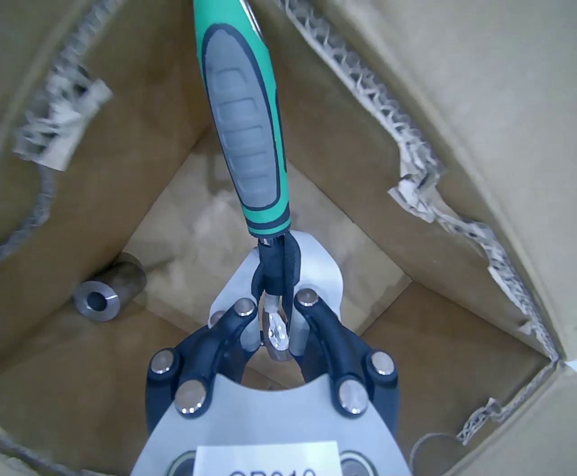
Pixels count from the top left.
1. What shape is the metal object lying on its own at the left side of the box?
It is a cylinder with a round hole in its end.
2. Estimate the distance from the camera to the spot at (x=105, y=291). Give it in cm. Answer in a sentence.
From where the picture was taken, the spot at (x=105, y=291) is about 18.2 cm away.
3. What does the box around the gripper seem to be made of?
It seems to be made of brown corrugated cardboard.
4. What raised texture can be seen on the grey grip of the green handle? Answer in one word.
Ridges
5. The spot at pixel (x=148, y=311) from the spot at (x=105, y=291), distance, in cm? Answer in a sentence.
The 3D distance between the spot at pixel (x=148, y=311) and the spot at (x=105, y=291) comes to 7.2 cm.
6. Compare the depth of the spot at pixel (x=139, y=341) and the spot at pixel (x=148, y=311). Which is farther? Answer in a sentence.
In terms of distance to the camera, between the spot at pixel (x=139, y=341) and the spot at pixel (x=148, y=311) the larger belongs to the spot at pixel (x=148, y=311).
